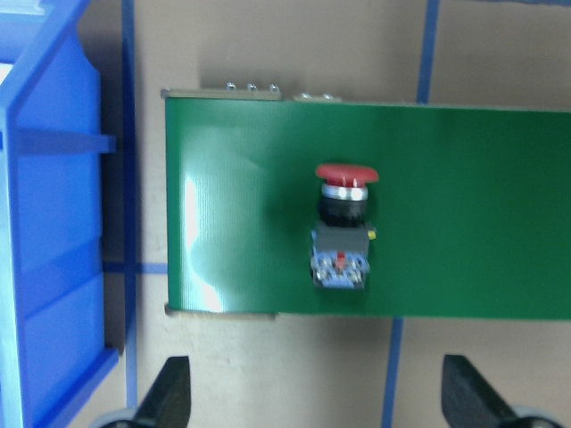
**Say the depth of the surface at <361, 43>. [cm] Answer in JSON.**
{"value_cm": 33.1}

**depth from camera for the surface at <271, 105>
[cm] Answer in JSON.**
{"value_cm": 27.3}

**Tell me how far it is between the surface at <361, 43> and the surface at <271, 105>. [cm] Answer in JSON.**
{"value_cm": 11.2}

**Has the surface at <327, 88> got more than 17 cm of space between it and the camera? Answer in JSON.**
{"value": true}

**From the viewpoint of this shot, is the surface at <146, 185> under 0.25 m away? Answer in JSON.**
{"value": false}

